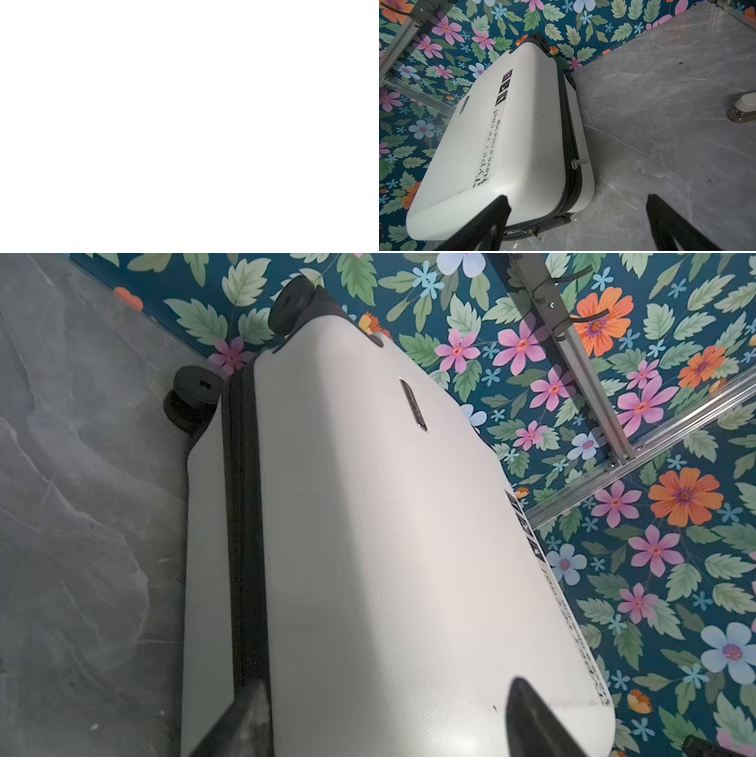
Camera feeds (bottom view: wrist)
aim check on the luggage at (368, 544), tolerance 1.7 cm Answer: no
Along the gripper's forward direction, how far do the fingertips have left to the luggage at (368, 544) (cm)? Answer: Roughly 10.9 cm.
